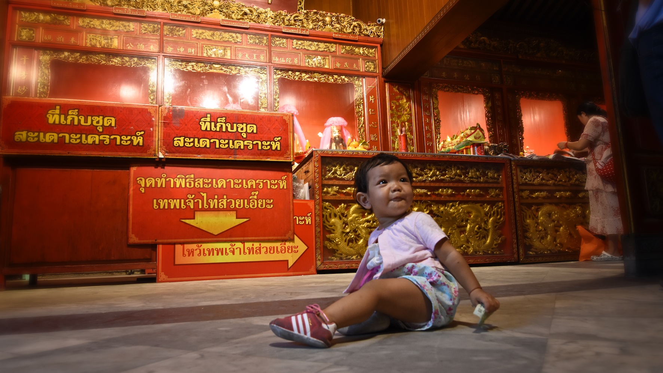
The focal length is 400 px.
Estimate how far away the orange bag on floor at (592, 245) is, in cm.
399.6
